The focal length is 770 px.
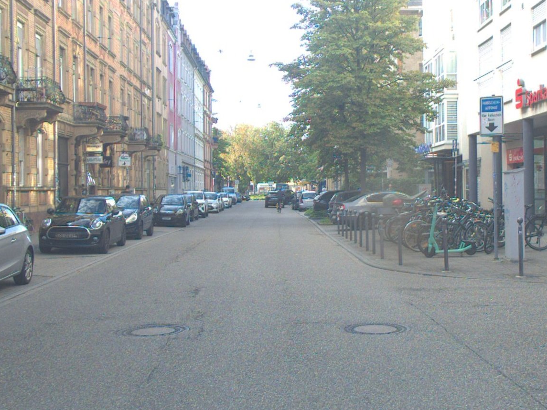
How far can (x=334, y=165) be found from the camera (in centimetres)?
4628

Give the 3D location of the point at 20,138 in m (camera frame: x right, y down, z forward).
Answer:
(-8.97, -2.26, 27.78)

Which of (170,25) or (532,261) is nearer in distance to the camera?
(532,261)

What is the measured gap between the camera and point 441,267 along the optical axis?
1443cm

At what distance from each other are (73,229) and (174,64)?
54.1 m

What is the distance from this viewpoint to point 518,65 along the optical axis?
22.7m

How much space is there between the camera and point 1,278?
40.2 feet

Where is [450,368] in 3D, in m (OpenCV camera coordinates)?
(1.49, 1.31, 6.44)

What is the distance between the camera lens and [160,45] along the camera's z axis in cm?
6244

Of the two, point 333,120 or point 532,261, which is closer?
point 532,261

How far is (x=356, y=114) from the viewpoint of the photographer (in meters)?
34.9

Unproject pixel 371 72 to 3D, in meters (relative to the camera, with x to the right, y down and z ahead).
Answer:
(4.63, -5.97, 36.09)

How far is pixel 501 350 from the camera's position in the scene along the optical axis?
23.2ft

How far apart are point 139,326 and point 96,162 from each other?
29.4m

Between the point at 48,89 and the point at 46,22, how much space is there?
5.06 meters

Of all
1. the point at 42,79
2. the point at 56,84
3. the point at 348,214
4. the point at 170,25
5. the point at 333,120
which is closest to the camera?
the point at 348,214

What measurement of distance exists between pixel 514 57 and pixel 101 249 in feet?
43.4

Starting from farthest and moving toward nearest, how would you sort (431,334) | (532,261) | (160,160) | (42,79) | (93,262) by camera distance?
(160,160) → (42,79) → (93,262) → (532,261) → (431,334)

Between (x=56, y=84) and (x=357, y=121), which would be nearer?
(x=56, y=84)

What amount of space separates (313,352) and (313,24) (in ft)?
101

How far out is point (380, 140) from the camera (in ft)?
116

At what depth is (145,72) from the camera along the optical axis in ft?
184

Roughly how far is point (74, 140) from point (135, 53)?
59.9 feet
